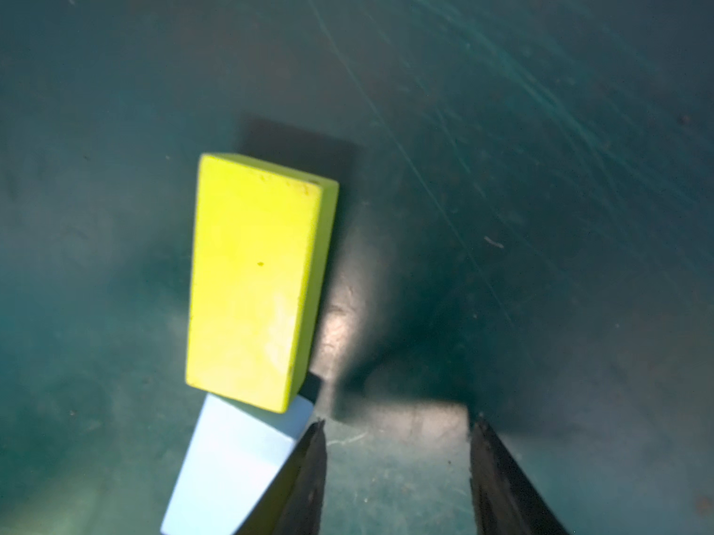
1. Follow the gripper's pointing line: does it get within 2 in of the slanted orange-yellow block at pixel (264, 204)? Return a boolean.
false
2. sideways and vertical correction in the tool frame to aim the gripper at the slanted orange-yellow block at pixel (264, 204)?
1.1 in to the left / 2.7 in up
